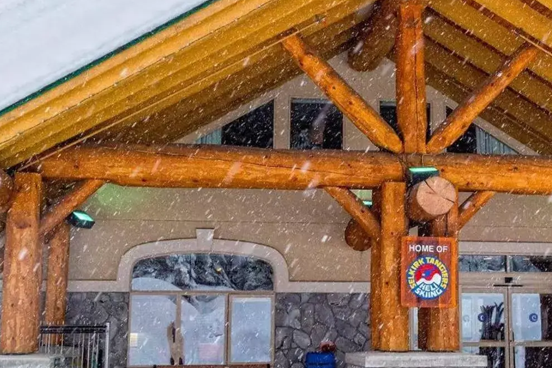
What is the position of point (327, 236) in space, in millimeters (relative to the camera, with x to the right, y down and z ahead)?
(757, 761, 13894)

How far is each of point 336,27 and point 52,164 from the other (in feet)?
12.5

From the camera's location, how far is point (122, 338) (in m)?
13.5

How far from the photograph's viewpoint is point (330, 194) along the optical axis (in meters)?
10.2

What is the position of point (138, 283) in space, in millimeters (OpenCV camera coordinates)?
(-1953, 1412, 13822)

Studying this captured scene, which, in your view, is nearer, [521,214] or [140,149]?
[140,149]

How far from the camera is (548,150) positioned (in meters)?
13.7

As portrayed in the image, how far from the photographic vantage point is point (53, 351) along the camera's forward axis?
39.4 feet

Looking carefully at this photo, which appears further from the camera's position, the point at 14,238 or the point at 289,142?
the point at 289,142

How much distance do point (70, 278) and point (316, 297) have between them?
3462 millimetres

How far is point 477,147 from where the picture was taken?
557 inches

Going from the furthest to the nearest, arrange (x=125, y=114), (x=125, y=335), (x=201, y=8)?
(x=125, y=335), (x=125, y=114), (x=201, y=8)

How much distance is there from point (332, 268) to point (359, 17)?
3.94m

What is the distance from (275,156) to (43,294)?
5123 millimetres

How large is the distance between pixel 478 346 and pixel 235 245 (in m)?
3.92

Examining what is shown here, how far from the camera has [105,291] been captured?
1357cm

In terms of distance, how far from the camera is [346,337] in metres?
13.7

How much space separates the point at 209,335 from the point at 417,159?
5120mm

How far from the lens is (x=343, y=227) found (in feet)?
45.6

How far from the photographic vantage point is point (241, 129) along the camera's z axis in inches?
548

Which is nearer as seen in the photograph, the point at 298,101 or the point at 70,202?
the point at 70,202

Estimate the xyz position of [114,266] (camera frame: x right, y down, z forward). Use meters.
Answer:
(-2.25, 1.16, 13.64)

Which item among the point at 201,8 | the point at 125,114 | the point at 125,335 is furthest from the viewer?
the point at 125,335
